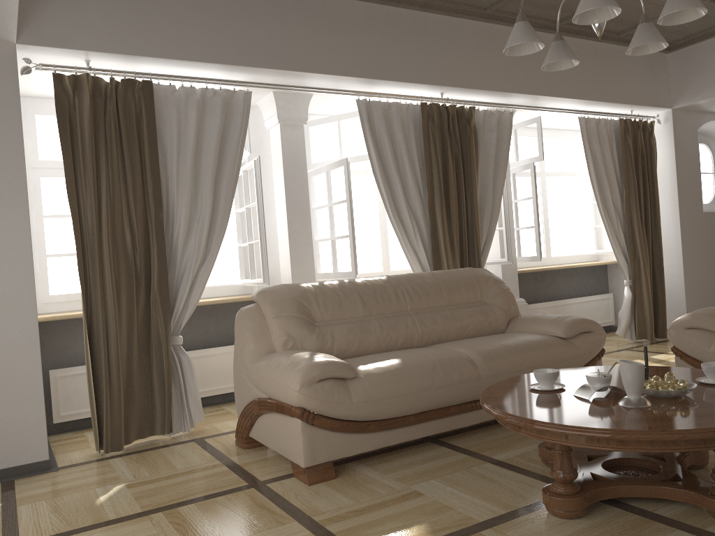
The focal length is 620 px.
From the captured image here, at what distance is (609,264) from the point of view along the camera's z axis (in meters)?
6.68

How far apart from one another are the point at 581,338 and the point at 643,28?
1.82m

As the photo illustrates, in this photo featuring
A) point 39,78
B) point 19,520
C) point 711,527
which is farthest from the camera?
point 39,78

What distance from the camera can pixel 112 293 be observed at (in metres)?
3.59

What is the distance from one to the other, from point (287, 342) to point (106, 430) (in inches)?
47.2

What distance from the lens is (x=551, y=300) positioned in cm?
656

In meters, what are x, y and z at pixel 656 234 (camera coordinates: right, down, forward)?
(2.99, -0.33, 6.18)

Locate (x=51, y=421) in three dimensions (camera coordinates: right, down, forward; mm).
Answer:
(-2052, 1027, 4150)

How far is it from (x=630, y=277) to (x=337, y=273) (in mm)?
3128

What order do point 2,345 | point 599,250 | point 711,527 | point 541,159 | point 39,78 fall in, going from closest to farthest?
1. point 711,527
2. point 2,345
3. point 39,78
4. point 541,159
5. point 599,250

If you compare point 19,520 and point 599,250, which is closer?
point 19,520

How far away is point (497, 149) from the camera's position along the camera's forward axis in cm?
532

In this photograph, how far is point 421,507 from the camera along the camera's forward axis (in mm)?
2470

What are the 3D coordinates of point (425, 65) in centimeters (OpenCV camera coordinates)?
(52, -154, 469)

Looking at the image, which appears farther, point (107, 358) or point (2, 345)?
point (107, 358)

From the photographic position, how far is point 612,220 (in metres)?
6.01

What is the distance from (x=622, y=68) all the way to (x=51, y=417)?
223 inches

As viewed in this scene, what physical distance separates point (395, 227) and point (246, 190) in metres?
1.16

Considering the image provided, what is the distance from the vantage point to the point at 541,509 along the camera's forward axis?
2364 millimetres

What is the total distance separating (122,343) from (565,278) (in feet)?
15.5

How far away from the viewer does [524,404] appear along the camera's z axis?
2409 millimetres

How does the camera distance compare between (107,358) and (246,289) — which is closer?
(107,358)

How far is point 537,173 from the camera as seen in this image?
6.67 meters
